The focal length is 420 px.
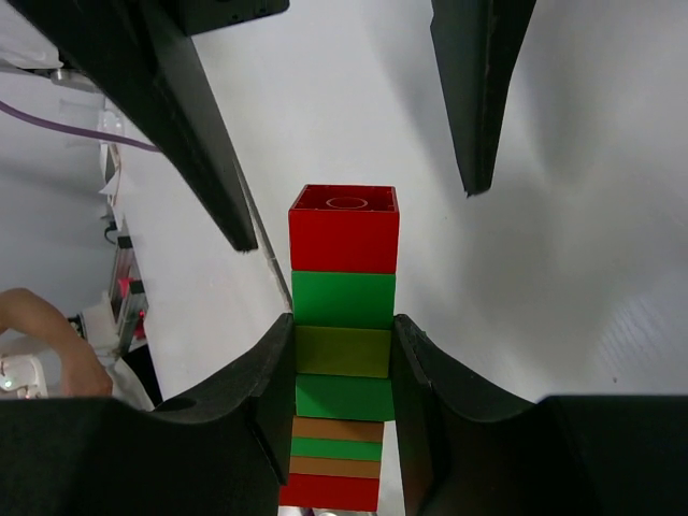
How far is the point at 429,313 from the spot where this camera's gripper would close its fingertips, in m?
0.132

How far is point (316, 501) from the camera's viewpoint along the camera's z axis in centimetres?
16.5

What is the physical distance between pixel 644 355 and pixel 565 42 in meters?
0.140

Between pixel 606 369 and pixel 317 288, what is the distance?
0.146m

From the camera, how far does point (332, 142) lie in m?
0.322

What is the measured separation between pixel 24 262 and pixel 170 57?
5.098ft

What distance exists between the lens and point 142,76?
0.325ft

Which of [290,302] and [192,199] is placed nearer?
[290,302]

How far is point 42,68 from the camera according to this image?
446mm

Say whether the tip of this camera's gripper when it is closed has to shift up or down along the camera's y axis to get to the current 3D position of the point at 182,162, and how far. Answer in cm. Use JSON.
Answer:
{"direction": "up", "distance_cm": 4.9}

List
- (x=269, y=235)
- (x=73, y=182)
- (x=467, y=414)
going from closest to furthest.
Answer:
(x=467, y=414) → (x=269, y=235) → (x=73, y=182)

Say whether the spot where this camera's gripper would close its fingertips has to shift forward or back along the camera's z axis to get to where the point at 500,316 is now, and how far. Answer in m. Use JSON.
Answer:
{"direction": "forward", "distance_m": 0.080}

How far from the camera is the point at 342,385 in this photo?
0.142 m

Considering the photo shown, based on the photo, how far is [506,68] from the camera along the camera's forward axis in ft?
0.375

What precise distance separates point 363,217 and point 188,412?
0.225 ft

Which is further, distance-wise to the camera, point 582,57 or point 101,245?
point 101,245

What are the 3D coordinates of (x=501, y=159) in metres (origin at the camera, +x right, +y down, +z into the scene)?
(0.077, -0.053, 0.216)

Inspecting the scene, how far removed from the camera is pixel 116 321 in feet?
3.457

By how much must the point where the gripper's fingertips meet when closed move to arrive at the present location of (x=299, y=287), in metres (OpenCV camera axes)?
(-0.013, -0.014, -0.021)

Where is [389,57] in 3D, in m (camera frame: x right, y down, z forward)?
(0.024, -0.130, 0.266)

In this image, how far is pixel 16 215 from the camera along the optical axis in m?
1.183

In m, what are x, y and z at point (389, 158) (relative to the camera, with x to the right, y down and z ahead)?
(0.025, -0.069, 0.278)

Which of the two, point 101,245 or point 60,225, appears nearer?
point 60,225

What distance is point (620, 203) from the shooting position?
17.7 centimetres

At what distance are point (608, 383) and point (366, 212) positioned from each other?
0.150 metres

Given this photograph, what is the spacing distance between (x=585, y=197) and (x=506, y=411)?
0.503 ft

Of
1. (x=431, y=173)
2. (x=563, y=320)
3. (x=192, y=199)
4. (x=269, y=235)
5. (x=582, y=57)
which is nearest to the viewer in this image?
(x=582, y=57)
